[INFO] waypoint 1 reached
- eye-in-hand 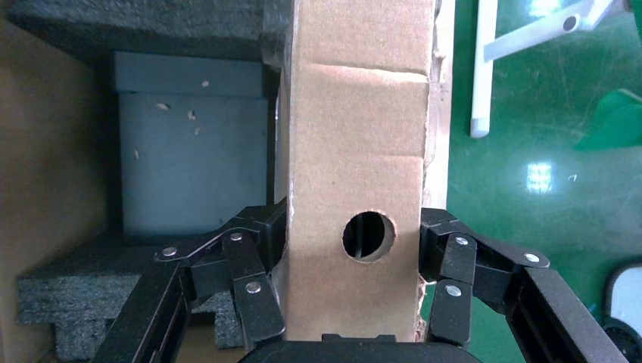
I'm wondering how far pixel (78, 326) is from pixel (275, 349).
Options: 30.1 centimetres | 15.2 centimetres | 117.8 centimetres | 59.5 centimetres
30.1 centimetres

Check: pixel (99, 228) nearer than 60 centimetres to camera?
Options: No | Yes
Yes

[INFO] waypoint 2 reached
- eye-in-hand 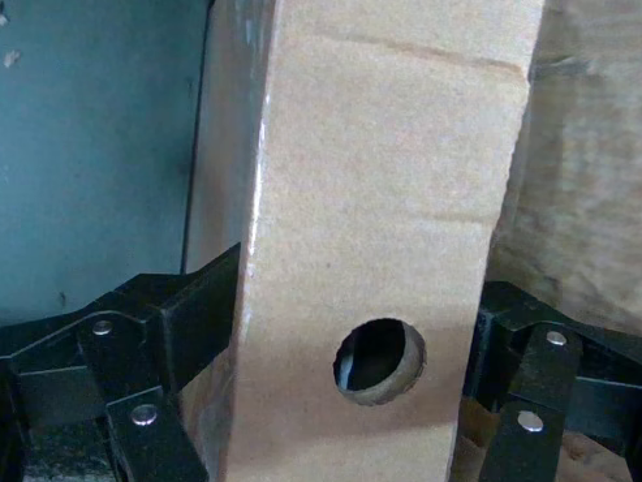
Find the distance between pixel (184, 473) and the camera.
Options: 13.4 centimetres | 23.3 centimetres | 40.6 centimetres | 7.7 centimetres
7.7 centimetres

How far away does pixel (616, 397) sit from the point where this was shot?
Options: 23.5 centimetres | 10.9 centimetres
10.9 centimetres

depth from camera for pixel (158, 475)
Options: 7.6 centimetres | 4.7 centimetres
7.6 centimetres

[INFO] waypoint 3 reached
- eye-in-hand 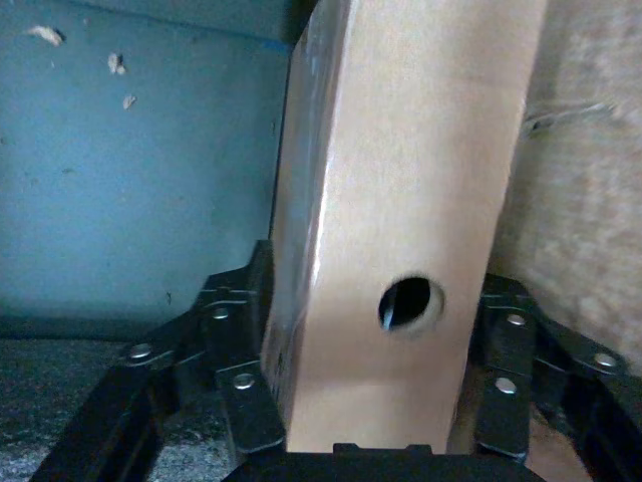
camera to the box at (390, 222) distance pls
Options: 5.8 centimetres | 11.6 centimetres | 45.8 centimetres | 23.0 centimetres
11.6 centimetres

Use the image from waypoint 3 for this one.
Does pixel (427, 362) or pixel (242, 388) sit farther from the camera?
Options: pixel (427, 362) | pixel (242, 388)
pixel (427, 362)

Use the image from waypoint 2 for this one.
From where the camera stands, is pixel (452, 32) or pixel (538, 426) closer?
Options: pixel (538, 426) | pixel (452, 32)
pixel (538, 426)

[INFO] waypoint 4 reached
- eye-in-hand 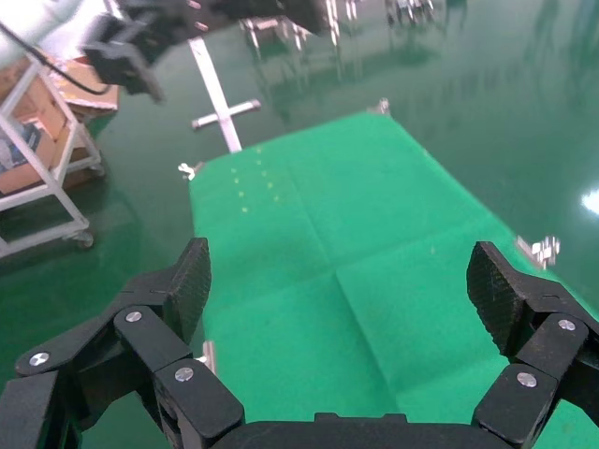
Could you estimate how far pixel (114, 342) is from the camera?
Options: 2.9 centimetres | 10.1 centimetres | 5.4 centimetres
10.1 centimetres

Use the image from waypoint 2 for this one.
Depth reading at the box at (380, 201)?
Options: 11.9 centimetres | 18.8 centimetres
11.9 centimetres

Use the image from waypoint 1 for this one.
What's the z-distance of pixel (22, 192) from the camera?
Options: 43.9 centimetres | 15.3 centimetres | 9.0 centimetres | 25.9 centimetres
25.9 centimetres

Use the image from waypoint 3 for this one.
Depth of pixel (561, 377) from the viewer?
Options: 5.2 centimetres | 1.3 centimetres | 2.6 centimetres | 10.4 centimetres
10.4 centimetres

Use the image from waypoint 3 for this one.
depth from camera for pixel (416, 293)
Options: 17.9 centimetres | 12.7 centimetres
12.7 centimetres

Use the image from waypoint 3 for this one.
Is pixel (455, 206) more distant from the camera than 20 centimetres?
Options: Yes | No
No

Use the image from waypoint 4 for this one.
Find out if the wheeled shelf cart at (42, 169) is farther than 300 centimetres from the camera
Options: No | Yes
No

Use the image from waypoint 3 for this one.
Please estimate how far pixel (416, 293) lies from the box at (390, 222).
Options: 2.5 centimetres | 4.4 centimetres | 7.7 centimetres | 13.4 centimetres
2.5 centimetres

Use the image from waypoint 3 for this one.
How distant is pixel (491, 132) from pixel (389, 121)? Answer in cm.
2.8 centimetres

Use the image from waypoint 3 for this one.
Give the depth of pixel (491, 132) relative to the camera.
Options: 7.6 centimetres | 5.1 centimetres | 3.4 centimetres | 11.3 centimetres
11.3 centimetres

